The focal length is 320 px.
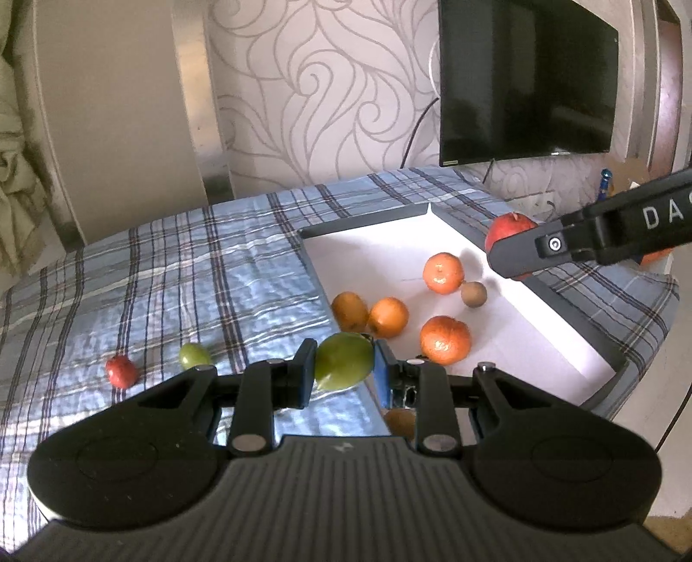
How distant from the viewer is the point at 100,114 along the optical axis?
1.303 ft

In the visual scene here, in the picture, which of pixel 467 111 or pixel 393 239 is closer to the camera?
pixel 393 239

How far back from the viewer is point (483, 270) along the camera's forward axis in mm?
317

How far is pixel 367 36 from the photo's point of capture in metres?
0.54

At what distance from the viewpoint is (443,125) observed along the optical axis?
24.63 inches

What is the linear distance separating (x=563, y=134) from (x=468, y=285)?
88.4cm

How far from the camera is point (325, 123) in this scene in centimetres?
62.3

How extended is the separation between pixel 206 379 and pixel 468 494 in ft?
0.25

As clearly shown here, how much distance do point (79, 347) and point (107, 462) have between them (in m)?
0.35

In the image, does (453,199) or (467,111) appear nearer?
(453,199)

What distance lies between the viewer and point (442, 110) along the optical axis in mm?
607

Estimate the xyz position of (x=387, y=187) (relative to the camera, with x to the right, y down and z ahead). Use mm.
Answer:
(71, -144, 536)

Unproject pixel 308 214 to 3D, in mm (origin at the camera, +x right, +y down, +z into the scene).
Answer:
(-55, -88, 482)

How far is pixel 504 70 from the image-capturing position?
23.45 inches

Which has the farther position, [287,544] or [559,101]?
[559,101]

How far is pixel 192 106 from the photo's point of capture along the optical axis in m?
0.46

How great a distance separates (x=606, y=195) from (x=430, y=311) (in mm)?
1154

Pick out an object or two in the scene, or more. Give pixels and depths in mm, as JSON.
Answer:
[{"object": "small green fruit", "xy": [195, 356], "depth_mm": 243}, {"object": "black TV", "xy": [528, 82], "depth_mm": 636}, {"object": "small brown fruit", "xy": [474, 294], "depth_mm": 269}, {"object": "blue plaid cloth", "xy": [173, 277], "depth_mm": 371}, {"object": "white tray", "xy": [376, 255], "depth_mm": 367}, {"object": "small red fruit", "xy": [122, 371], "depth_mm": 225}]
